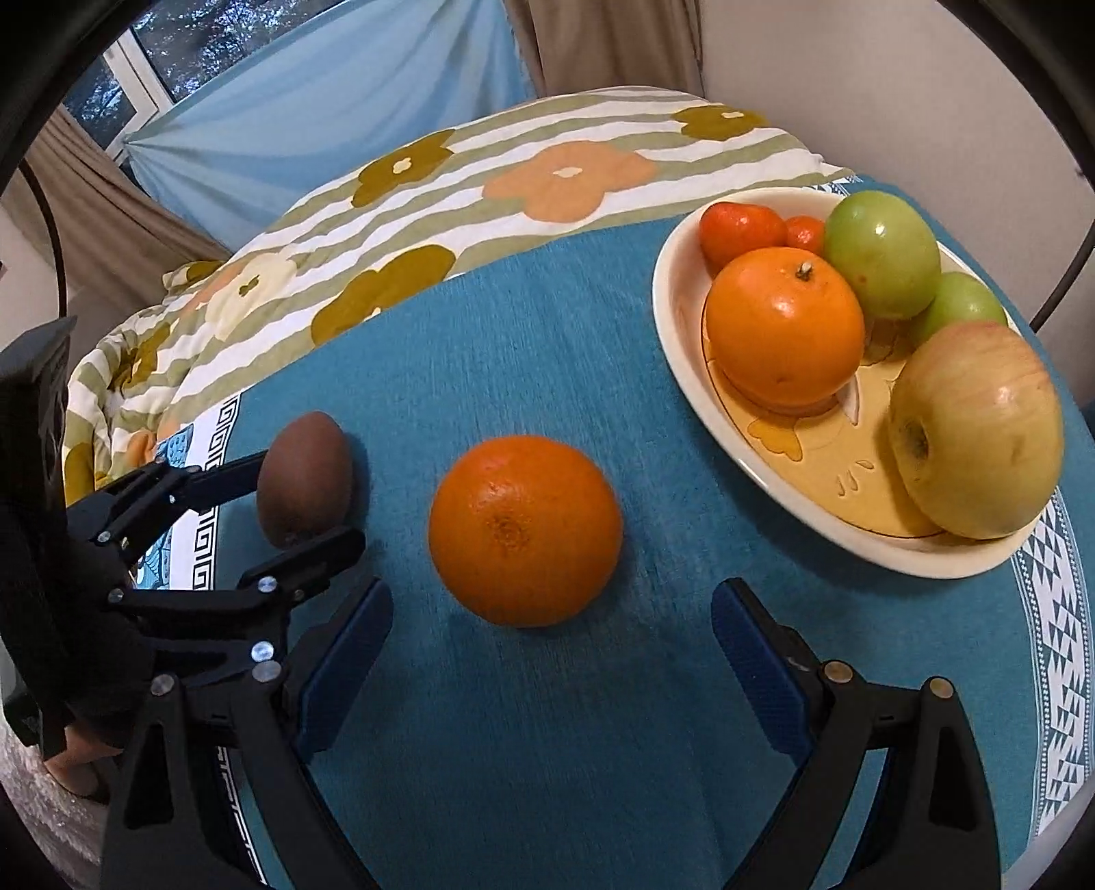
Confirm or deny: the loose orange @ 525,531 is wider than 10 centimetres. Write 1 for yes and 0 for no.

0

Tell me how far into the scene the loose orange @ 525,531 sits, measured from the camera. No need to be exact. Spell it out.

eleven centimetres

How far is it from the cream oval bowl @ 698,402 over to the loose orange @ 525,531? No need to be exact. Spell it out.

six centimetres

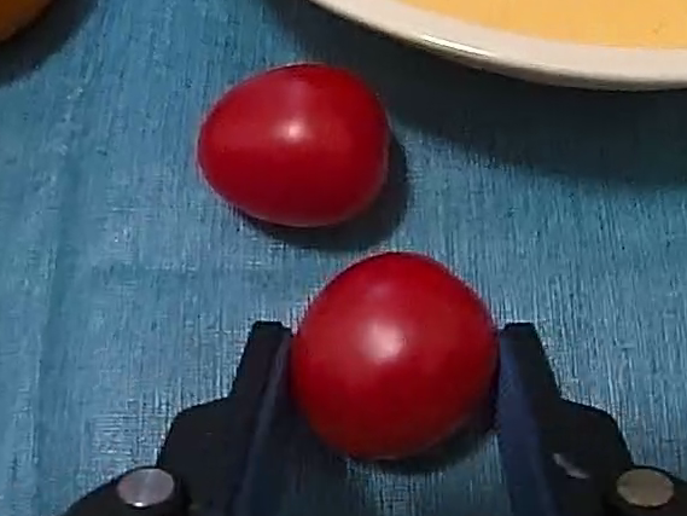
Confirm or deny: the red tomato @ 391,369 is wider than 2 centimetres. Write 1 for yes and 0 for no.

1

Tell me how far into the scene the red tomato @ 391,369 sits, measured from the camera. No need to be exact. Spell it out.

ten centimetres

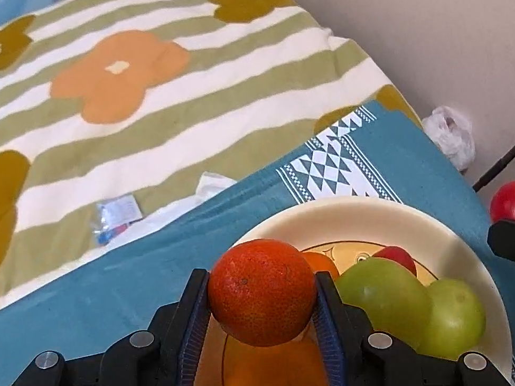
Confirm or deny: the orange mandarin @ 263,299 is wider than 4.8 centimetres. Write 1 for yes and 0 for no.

0

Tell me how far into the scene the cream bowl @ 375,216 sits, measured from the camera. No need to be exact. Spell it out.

twenty centimetres

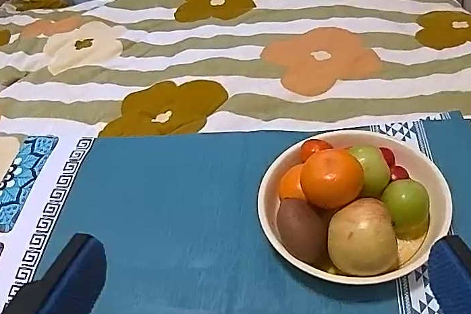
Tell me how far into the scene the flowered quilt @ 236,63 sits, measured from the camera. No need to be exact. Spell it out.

one hundred one centimetres

